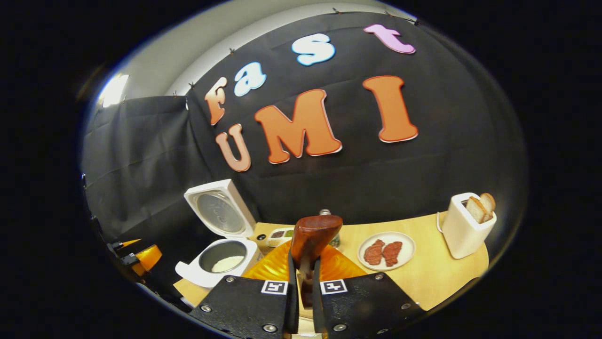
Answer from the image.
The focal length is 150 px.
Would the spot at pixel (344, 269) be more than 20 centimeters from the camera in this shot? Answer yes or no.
no

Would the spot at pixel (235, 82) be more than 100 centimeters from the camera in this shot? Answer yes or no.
no

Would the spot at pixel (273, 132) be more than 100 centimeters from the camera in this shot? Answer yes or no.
no

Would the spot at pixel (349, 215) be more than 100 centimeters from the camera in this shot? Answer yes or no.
no

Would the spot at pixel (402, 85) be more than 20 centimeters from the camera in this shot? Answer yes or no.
yes

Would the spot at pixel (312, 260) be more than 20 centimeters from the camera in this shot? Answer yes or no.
no

